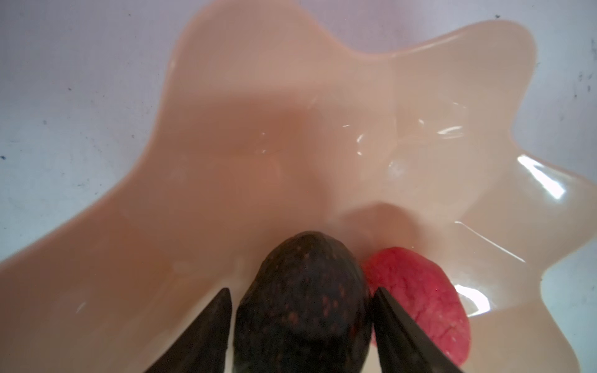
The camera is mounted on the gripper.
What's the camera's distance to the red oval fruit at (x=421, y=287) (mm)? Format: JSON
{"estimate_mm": 104}

